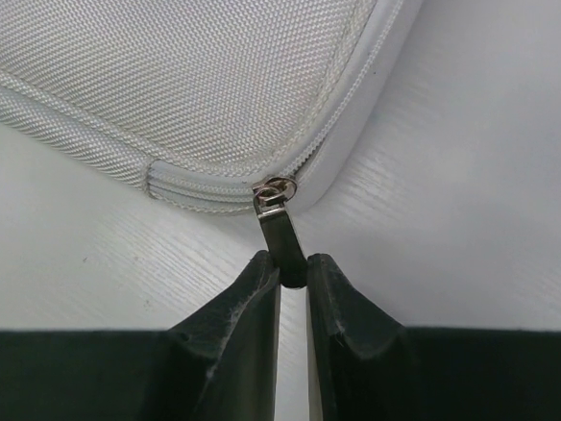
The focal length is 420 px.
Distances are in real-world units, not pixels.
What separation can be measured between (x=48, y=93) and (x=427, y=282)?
0.180 metres

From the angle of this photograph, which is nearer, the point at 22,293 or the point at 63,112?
the point at 63,112

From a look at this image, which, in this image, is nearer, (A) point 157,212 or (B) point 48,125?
(B) point 48,125

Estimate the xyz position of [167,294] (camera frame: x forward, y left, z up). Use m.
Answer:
(0.225, 0.060, -0.045)

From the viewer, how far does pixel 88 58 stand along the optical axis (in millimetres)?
144

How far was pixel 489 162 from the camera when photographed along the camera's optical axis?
199mm

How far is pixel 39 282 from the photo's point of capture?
0.239m

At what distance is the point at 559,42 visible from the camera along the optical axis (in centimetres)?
19.6

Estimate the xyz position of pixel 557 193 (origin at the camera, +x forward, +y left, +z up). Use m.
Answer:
(0.193, -0.135, 0.008)

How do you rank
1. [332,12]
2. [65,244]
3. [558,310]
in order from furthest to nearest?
[65,244] > [558,310] > [332,12]

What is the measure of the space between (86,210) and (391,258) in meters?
0.168

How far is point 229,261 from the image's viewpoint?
220 mm

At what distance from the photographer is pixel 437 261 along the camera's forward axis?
20.1 centimetres

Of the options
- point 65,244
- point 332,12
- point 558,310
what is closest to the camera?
point 332,12

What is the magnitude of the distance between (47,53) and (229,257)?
121 mm

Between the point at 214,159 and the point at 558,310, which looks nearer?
the point at 214,159

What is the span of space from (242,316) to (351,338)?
0.025 metres

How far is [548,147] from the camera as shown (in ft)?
0.638

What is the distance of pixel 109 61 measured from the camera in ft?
0.469

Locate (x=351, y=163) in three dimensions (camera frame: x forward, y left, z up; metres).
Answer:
(0.212, -0.037, 0.024)

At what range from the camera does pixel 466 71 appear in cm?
20.3

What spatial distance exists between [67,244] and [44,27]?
0.419 ft

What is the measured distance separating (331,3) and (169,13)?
0.055 m
